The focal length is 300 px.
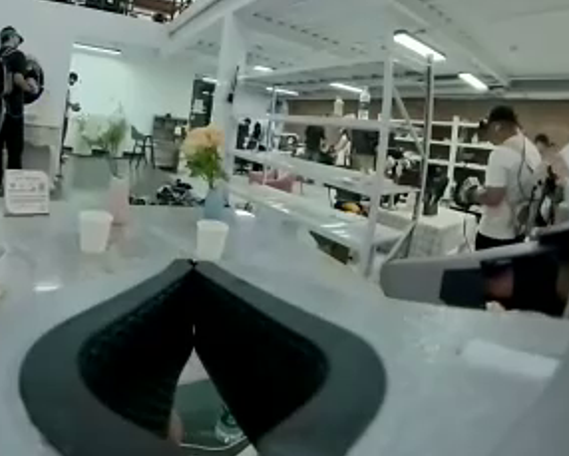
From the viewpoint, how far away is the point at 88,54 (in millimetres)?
3920

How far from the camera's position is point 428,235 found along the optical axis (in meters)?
2.426

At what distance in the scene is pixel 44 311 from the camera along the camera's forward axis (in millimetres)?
369

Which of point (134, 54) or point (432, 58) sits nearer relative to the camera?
point (432, 58)

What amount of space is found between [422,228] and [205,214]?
6.739 ft

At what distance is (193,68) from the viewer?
5343 mm

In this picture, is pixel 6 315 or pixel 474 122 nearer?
pixel 6 315

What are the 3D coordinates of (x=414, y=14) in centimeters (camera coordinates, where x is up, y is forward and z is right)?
(212.5, 276.0, 157.5)

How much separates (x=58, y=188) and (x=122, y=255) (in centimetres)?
322.7

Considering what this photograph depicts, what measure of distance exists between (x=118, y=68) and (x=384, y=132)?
4.964 meters

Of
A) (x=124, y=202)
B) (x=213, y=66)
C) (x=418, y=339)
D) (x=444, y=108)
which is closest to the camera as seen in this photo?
(x=418, y=339)

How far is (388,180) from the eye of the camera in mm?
2404

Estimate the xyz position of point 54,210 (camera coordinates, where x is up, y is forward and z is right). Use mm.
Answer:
(6, 689, -615)

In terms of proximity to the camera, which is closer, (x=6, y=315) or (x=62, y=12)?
(x=6, y=315)

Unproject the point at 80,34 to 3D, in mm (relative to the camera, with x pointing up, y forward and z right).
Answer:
(2985, 3412, -3253)

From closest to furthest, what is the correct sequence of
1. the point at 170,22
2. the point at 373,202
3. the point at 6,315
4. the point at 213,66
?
the point at 6,315
the point at 373,202
the point at 170,22
the point at 213,66

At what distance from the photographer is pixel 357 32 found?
398.2 centimetres

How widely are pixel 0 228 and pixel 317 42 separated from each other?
16.430 feet

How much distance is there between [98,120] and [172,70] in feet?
18.323

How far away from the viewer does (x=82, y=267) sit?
0.503m

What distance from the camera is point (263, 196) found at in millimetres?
3568

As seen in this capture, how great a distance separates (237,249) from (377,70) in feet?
6.814

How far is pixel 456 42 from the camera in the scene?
11.721ft
